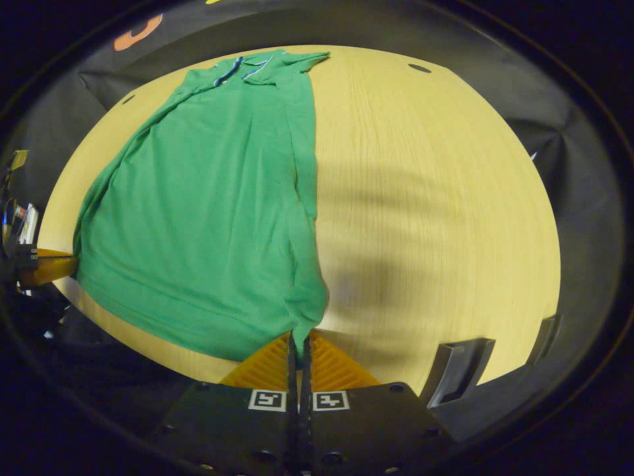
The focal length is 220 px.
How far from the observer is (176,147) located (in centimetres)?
18.3

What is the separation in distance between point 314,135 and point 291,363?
20.9 centimetres

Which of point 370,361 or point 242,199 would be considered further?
point 242,199

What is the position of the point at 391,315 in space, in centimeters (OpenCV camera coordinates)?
(5.3, 6.1, 13.4)

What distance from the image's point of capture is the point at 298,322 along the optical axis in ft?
0.43

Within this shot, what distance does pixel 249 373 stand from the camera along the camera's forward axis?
81 millimetres

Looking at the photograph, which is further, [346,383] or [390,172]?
[390,172]

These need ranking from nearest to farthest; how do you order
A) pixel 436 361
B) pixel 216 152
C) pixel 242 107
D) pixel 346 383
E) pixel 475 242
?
pixel 346 383 → pixel 436 361 → pixel 475 242 → pixel 216 152 → pixel 242 107

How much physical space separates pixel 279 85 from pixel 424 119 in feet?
0.65

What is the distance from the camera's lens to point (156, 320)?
0.13 metres

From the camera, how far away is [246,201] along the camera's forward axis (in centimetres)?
16.0

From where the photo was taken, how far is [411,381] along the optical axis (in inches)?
4.56

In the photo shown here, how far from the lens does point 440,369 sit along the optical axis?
0.10 m

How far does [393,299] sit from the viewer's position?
13.8 centimetres

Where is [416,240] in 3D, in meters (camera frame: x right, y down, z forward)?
(0.077, 0.002, 0.151)

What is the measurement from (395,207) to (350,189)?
0.04 meters

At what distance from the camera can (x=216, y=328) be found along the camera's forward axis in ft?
0.45

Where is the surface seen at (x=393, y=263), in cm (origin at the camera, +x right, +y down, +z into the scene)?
(5.6, 2.0, 14.6)

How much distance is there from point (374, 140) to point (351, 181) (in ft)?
0.21

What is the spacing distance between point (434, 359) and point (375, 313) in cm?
7.3

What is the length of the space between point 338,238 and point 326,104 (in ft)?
0.62

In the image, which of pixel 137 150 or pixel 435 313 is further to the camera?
pixel 137 150

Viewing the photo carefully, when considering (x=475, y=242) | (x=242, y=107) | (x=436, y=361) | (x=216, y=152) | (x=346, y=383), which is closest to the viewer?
(x=346, y=383)
